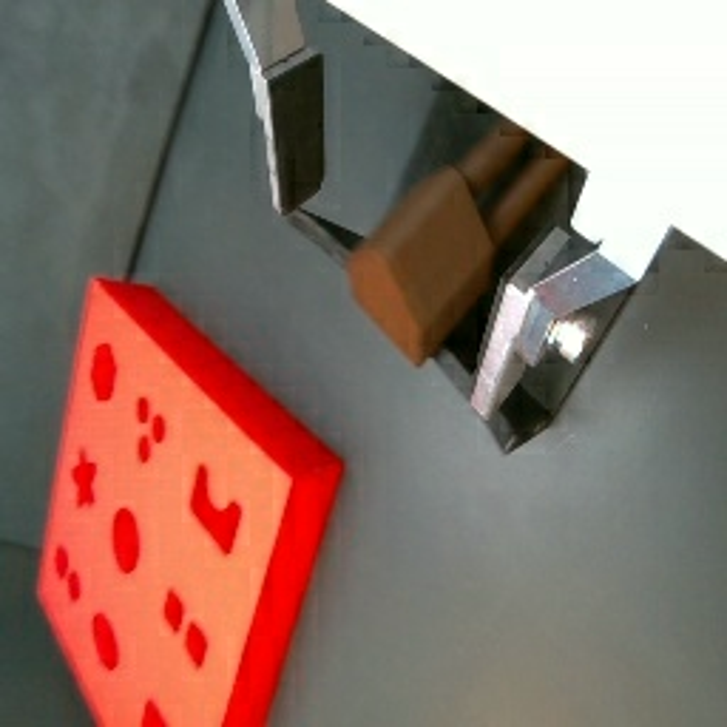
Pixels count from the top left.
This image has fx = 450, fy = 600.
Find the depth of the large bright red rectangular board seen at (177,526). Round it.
28 centimetres

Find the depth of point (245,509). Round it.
25 centimetres

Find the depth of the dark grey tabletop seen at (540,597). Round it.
21 centimetres

